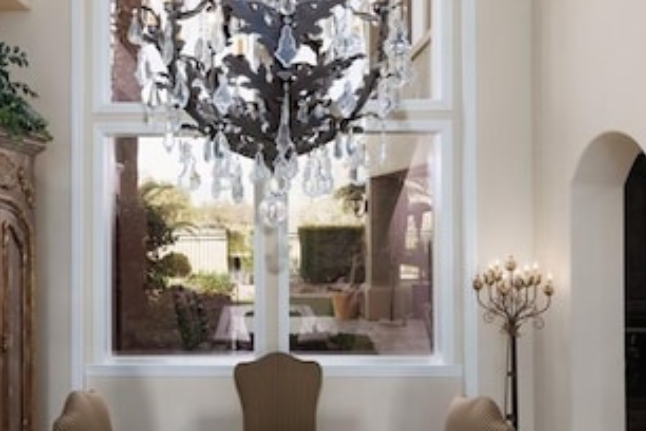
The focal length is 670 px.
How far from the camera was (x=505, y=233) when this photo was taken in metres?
4.80

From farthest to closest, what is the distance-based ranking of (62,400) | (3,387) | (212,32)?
1. (62,400)
2. (3,387)
3. (212,32)

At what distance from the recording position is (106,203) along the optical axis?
4.70 m

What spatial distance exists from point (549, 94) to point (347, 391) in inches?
94.5

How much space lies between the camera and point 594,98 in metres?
3.93

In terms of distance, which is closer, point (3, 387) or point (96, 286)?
point (3, 387)

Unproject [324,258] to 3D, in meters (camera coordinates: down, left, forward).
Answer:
(0.31, 0.01, 4.90)

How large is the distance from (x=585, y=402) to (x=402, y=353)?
4.06 feet

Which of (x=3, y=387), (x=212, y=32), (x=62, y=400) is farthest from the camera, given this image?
(x=62, y=400)

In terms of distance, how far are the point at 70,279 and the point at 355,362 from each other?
2094 mm

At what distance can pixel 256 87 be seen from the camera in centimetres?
234

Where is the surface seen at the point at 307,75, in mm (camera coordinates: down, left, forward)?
(-479, 62, 2306)

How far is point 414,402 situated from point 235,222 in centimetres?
177

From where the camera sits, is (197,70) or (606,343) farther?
(606,343)

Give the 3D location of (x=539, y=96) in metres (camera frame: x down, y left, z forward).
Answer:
(-0.80, -1.42, 4.73)

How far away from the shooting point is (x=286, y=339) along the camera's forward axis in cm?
487

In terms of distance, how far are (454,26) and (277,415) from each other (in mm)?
2914

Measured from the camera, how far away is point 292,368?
3621mm

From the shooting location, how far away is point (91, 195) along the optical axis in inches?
182

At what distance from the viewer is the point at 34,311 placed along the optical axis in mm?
4296

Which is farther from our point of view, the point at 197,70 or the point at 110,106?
the point at 110,106

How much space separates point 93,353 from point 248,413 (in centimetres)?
163

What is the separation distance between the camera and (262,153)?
2476 mm
